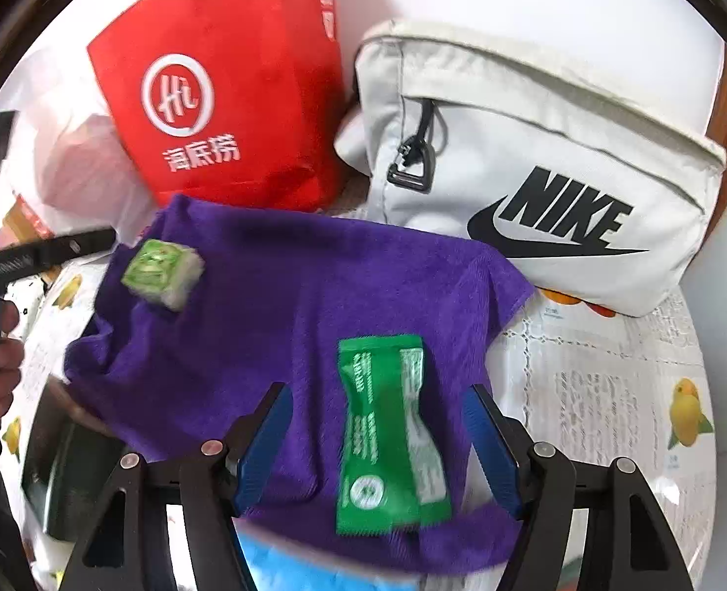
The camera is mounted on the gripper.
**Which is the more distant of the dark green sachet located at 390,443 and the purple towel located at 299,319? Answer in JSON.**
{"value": "purple towel"}

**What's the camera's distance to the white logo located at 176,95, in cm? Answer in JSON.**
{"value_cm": 18.1}

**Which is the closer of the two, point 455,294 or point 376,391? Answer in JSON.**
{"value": "point 376,391"}

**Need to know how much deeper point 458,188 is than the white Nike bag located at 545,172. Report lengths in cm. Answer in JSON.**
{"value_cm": 3.0}

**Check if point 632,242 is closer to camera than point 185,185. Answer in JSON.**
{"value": true}

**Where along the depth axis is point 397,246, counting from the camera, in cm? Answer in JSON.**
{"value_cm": 22.1}

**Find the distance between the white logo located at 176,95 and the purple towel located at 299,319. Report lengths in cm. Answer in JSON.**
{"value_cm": 22.6}

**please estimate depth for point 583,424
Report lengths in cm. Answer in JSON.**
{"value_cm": 15.0}

